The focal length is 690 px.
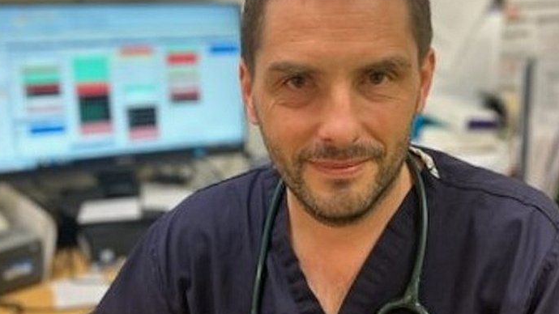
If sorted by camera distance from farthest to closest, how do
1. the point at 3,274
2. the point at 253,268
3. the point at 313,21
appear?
the point at 3,274 > the point at 253,268 > the point at 313,21

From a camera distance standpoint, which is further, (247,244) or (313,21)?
(247,244)

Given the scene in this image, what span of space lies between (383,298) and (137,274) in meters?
0.35

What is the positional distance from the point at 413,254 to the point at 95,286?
0.78 m

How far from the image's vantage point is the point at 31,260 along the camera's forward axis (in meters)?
1.41

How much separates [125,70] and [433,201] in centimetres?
93

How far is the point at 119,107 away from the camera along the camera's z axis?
159cm

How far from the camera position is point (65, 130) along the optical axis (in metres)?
1.54

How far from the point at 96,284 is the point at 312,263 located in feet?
2.18

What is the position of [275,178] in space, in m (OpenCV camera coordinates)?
(-0.01, 0.03, 0.98)

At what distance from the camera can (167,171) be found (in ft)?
6.14

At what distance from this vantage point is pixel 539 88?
61.2 inches

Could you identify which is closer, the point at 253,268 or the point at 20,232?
the point at 253,268

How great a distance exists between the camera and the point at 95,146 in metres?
1.58

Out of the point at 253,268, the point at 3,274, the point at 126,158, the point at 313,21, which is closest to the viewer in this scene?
the point at 313,21

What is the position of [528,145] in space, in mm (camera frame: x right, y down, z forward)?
(534, -25, 1456)

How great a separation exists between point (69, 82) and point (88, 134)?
0.41 ft

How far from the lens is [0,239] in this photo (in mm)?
1399

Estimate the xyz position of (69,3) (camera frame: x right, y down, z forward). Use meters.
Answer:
(-0.45, -0.33, 1.51)

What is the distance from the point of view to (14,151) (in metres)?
1.50

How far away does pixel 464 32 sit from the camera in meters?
1.69

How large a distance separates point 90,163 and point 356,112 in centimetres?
96

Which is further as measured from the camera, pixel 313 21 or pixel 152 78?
pixel 152 78
